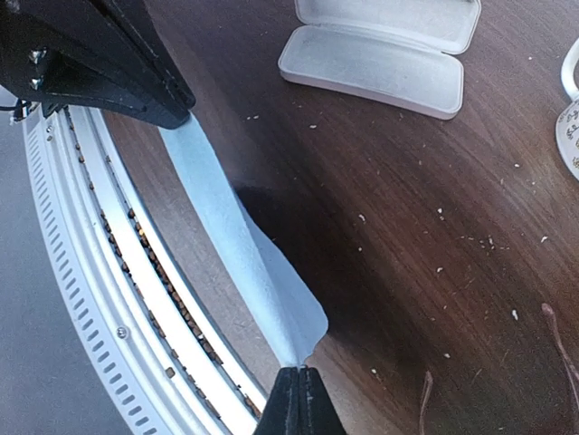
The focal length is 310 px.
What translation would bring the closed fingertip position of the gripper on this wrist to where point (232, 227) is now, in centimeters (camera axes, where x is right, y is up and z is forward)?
(-2.2, 5.0, 0.7)

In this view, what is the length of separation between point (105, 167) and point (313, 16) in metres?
0.25

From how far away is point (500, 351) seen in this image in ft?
0.59

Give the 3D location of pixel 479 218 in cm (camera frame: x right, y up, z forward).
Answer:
(14.4, -0.3, 20.9)

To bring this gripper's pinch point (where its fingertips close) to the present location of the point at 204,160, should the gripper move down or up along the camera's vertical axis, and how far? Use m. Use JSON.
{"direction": "up", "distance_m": 0.074}

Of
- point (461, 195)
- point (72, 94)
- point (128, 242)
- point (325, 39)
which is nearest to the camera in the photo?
point (72, 94)

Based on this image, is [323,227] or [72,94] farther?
[323,227]

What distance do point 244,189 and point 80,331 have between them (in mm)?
206

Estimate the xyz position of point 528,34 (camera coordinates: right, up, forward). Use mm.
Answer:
(282, 217, 248)

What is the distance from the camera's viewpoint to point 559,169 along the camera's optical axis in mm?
207

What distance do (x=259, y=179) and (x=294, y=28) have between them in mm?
174

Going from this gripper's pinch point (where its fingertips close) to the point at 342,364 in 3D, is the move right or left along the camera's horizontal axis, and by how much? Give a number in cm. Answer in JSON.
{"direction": "right", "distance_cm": 3.2}

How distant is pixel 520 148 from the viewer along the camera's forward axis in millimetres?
218

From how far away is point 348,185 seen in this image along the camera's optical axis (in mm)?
229

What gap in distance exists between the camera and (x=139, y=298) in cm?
23.1

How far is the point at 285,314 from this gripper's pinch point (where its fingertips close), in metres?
0.02

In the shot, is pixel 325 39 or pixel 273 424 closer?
pixel 273 424

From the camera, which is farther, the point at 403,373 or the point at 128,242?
the point at 128,242

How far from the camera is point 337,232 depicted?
0.22m

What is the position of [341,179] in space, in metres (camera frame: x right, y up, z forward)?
(0.036, 0.027, 0.231)

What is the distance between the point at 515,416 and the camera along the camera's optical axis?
163 millimetres

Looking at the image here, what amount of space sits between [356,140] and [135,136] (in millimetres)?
212

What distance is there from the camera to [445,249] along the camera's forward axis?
20.7cm

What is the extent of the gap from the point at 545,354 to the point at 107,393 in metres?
0.37

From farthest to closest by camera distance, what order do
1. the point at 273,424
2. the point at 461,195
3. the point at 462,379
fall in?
1. the point at 461,195
2. the point at 462,379
3. the point at 273,424

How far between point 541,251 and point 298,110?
23.9 centimetres

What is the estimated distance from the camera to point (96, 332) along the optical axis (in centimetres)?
22.1
